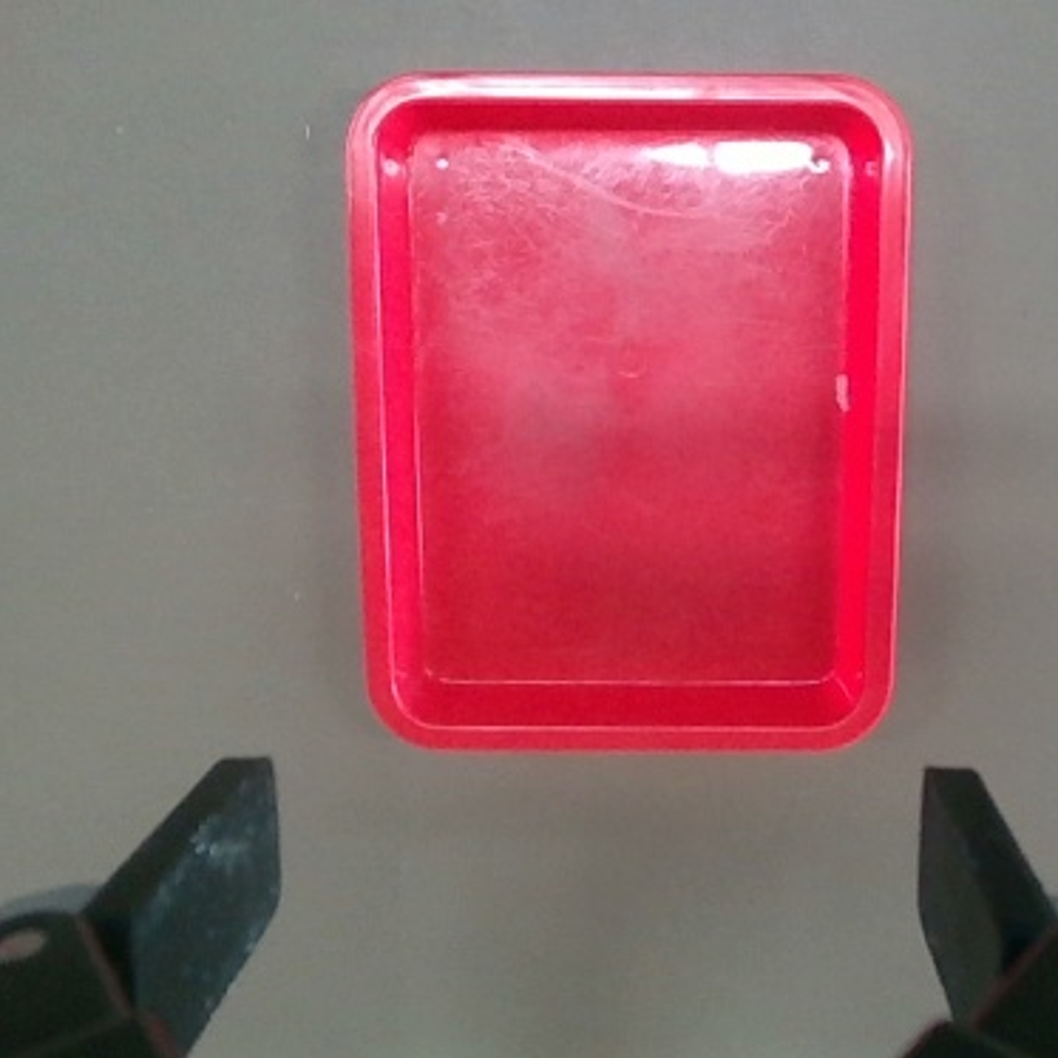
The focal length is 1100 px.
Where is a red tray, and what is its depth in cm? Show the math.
Pixel: (619, 446)
Edges: (628, 78), (628, 750)
Size in the image = 750 − 78 = 672 px
True size ≈ 33.3 cm
Distance from the camera = focal length × true size / size in the image = 1100 × 33.3 / 672 = 54.5 cm
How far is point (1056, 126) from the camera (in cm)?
53.9
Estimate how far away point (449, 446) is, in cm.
56.1
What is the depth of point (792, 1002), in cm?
60.9
